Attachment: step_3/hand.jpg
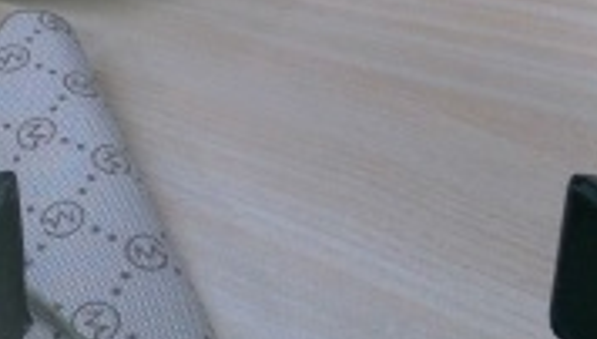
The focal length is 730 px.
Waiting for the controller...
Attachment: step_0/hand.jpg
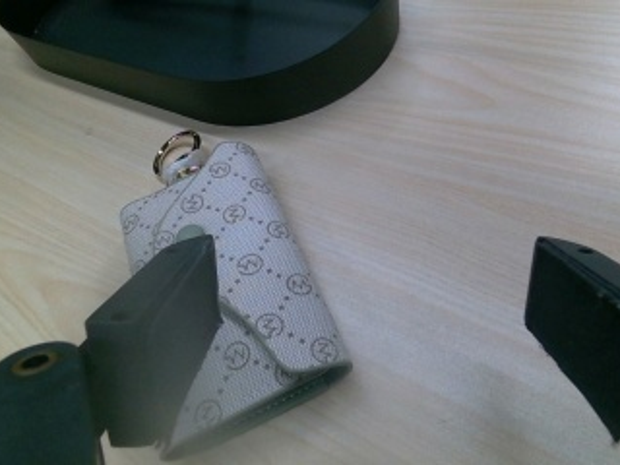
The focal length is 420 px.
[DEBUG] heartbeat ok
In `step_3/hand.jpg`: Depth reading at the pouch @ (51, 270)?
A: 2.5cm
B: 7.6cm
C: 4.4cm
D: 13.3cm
D
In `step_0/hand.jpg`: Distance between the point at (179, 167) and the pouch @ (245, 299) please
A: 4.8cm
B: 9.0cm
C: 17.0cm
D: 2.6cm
B
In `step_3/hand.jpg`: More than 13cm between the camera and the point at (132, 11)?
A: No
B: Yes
B
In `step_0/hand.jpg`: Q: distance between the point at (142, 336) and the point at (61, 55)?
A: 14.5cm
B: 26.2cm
B
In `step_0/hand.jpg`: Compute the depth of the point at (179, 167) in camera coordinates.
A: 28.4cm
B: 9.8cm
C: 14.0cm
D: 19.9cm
D
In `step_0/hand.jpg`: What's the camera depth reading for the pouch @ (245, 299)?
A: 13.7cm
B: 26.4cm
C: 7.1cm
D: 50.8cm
A
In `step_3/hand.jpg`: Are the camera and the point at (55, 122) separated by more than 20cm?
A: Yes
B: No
B
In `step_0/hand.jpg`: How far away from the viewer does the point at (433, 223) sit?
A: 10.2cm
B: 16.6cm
B
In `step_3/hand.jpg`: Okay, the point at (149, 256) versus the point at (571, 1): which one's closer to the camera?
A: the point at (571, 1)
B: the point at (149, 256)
B
